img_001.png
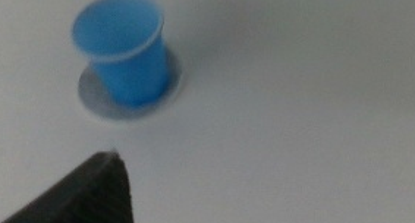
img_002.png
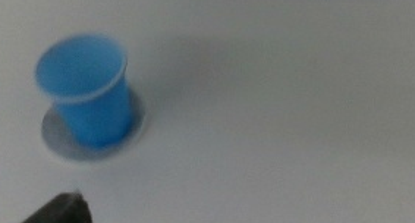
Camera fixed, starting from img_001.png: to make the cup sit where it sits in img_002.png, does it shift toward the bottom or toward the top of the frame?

Toward the bottom.

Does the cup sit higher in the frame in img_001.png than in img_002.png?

Yes.

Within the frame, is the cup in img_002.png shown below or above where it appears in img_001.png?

Below.

